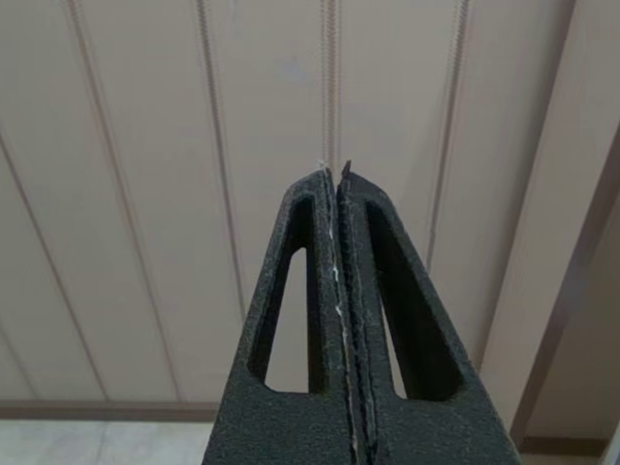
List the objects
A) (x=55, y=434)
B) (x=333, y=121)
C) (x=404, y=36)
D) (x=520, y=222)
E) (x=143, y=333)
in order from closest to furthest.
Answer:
(x=404, y=36) → (x=333, y=121) → (x=520, y=222) → (x=143, y=333) → (x=55, y=434)

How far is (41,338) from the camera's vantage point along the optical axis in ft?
2.99

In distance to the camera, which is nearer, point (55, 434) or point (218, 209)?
point (218, 209)

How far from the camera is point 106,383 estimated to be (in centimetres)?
98.4

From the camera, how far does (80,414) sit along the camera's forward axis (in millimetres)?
1031

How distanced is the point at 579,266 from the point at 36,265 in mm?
624

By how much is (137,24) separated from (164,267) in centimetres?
32.3

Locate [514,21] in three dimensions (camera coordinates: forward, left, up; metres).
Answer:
(0.592, -0.183, 0.191)

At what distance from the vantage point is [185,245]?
0.78 m

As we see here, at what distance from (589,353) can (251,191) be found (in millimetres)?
505

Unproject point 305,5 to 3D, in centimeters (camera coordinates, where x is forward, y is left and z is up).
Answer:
(58.1, 0.4, 20.4)

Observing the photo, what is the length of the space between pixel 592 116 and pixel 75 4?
0.45 meters

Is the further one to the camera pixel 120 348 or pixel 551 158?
pixel 120 348

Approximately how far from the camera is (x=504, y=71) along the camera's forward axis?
625 millimetres

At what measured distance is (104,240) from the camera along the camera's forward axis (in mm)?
777

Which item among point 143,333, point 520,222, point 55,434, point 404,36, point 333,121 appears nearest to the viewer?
point 404,36

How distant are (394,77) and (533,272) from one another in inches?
9.56

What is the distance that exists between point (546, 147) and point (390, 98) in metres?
0.16

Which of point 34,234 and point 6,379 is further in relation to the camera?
point 6,379

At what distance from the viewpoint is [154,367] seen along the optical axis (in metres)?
0.95

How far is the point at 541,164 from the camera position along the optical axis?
0.65 meters

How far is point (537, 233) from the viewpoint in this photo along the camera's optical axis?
26.02 inches

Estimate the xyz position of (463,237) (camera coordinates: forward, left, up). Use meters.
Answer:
(0.773, -0.178, -0.005)
